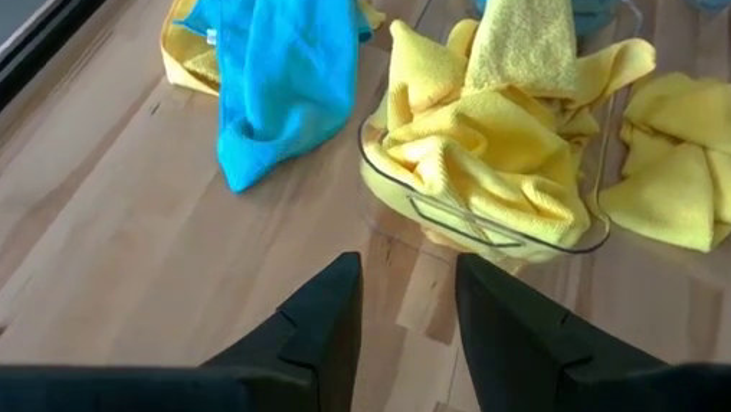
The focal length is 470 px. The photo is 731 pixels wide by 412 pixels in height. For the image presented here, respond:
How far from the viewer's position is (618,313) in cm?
37.5

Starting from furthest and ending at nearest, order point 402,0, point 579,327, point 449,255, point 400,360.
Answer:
point 402,0, point 449,255, point 400,360, point 579,327

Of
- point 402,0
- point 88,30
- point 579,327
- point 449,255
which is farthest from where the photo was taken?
point 402,0

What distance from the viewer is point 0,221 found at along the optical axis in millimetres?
346

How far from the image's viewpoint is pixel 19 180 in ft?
1.184

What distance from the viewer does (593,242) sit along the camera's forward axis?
0.394 m

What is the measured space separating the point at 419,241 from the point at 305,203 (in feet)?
0.320

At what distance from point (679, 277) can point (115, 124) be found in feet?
1.632

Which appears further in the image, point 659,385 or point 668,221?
point 668,221

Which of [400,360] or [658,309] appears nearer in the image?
[400,360]

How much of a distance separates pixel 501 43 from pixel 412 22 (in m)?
0.179

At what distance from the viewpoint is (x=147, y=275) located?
34.4 centimetres

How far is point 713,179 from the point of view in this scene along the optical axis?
41.0cm

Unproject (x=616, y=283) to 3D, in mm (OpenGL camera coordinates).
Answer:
(210, -64, -386)

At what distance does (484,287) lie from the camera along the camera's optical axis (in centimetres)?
8.4

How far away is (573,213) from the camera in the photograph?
0.281m

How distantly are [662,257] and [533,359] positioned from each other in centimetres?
41.0

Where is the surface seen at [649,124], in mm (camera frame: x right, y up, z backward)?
(272, 78, -437)

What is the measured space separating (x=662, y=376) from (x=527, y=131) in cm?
28.2

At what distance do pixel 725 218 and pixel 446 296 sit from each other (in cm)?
26.0

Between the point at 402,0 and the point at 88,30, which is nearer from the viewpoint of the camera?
the point at 88,30

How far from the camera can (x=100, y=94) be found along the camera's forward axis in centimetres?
40.1

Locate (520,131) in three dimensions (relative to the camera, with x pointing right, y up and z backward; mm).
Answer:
(102, 49, -305)
